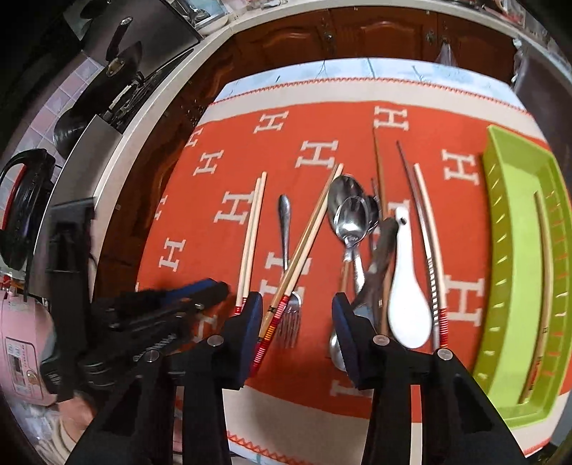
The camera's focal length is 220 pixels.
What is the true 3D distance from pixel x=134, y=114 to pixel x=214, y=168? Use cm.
32.6

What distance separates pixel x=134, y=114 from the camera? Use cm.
34.2

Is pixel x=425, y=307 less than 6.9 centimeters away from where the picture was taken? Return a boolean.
False

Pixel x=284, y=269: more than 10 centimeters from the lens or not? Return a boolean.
True

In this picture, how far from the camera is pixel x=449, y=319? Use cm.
15.4

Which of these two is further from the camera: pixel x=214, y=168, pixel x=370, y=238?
pixel x=214, y=168

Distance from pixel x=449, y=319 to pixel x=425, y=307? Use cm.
3.3

